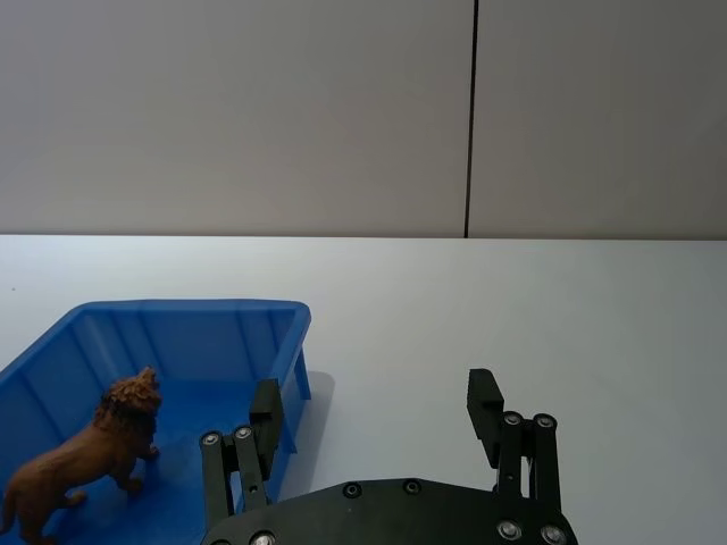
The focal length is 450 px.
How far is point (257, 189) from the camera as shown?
0.547 metres

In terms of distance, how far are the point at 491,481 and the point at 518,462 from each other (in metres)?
0.145

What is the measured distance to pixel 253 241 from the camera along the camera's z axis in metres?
0.556

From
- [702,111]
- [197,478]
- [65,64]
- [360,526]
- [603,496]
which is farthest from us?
[65,64]

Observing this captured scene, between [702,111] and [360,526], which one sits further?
[702,111]

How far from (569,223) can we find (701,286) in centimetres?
14.0

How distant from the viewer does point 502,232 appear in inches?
20.63

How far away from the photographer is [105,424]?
0.797 feet

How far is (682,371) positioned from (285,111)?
0.440 metres

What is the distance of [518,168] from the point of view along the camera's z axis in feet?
1.585

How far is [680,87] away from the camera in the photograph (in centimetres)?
41.5

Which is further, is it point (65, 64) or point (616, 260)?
point (65, 64)

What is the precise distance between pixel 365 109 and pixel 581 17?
21.7cm

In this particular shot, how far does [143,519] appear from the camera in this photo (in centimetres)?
25.4

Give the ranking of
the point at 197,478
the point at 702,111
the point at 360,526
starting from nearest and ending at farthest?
1. the point at 360,526
2. the point at 197,478
3. the point at 702,111

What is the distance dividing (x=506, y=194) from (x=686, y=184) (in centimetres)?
17.9

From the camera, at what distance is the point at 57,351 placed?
29.8 centimetres

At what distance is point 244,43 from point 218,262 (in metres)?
0.238

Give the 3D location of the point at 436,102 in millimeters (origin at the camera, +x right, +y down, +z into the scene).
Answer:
(77, -177, 463)

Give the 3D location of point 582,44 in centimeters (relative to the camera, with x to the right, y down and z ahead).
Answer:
(20.5, -21.3, 41.3)

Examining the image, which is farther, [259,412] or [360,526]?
[259,412]

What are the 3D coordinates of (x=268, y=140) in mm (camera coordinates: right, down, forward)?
(-107, -153, 513)

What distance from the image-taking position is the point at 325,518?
10.8cm
